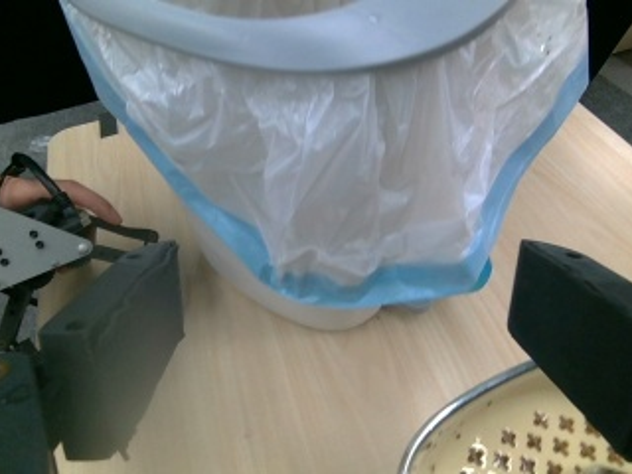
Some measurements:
What depth does the camera see pixel (500, 311) at?
(A) 34.9 cm (B) 76.6 cm
Answer: (A) 34.9 cm
How far from the camera would you say pixel (508, 162) is?
(A) 61.2 cm (B) 36.1 cm (C) 21.3 cm
Answer: (C) 21.3 cm
If I'm looking through this camera, how far away is pixel (378, 423)?
(A) 30.1 cm (B) 56.6 cm (C) 106.5 cm (D) 200.4 cm
Answer: (A) 30.1 cm
Depth ordering question: pixel (168, 74) in front of pixel (429, 366) relative to the camera?
(A) Yes (B) No
Answer: (A) Yes
What's the camera depth reading for pixel (411, 52)?
(A) 21.2 cm (B) 14.0 cm (C) 49.0 cm (D) 32.2 cm
Answer: (B) 14.0 cm
Let me know the depth of pixel (441, 99).
(A) 8.2 cm (B) 15.7 cm
Answer: (B) 15.7 cm
